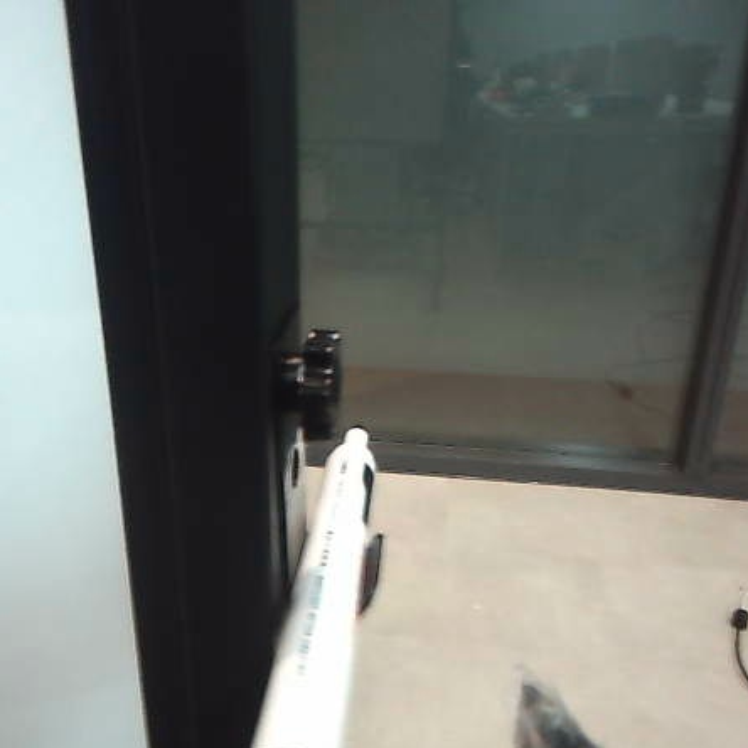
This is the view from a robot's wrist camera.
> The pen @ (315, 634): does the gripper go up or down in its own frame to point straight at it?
Down
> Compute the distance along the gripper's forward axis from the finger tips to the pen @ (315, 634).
Roughly 1.6 inches
